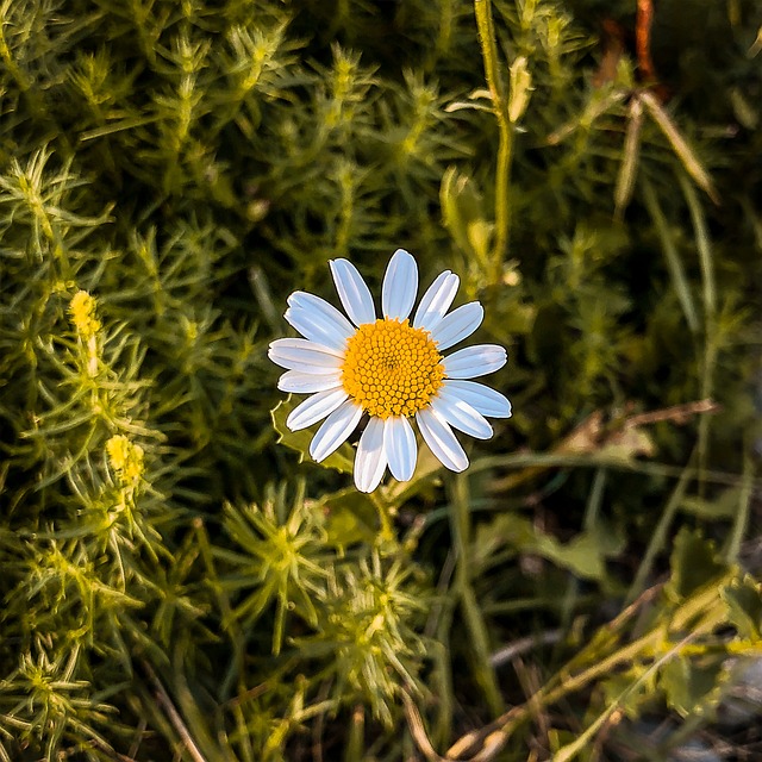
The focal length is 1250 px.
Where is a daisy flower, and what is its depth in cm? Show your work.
Pixel: (389, 370)
Edges: (285, 316), (508, 416)
Apparent size = √((508 - 285)² + (416 - 316)²) = 244 px
Physical size ≈ 3.9 cm
Distance = focal length · physical size / apparent size = 1250 · 3.9 / 244 = 20.0 cm
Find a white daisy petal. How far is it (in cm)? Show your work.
Pixel: (370, 456)
Edges: (366, 491), (375, 418)
Apparent size = √((375 - 366)² + (491 - 418)²) = 74 px
Physical size ≈ 1.1 cm
Distance = focal length · physical size / apparent size = 1250 · 1.1 / 74 = 18.6 cm
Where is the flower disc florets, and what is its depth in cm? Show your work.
Pixel: (392, 368)
Edges: (345, 354), (441, 383)
Apparent size = √((441 - 345)² + (383 - 354)²) = 100 px
Physical size ≈ 1.6 cm
Distance = focal length · physical size / apparent size = 1250 · 1.6 / 100 = 20.0 cm
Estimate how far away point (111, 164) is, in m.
0.228
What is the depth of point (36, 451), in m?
0.214
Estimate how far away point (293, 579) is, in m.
0.218
